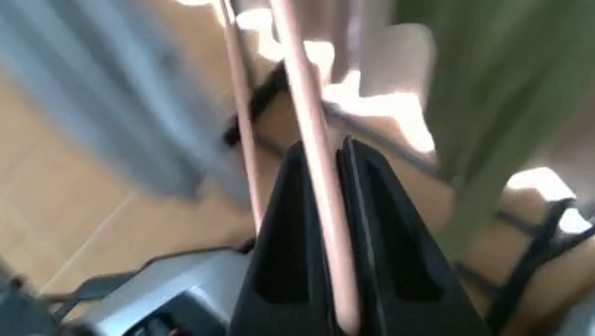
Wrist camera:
point (x=131, y=194) depth value (cm): 118
point (x=81, y=188) range from camera (cm): 120
point (x=69, y=292) depth (cm): 111
depth reading for point (x=383, y=118) (cm): 119
camera range to point (x=430, y=200) (cm): 110
point (x=57, y=160) depth estimate (cm): 124
point (x=74, y=251) camera depth (cm): 115
